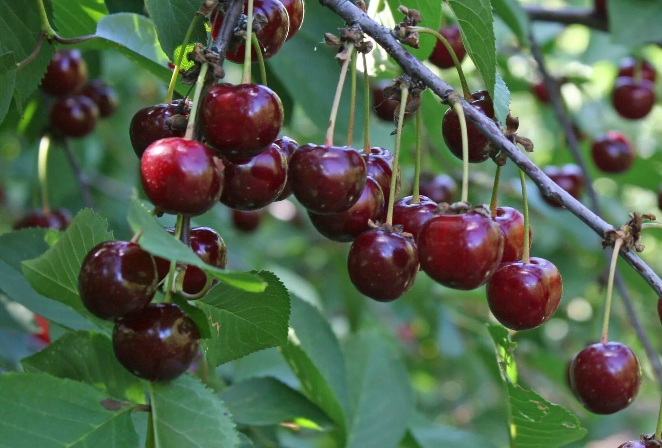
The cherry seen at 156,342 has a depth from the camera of 26.6 cm.
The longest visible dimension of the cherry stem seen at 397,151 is 3.8 cm.
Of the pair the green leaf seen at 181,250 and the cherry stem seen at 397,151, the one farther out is the cherry stem.
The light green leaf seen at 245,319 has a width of 2.6 cm.
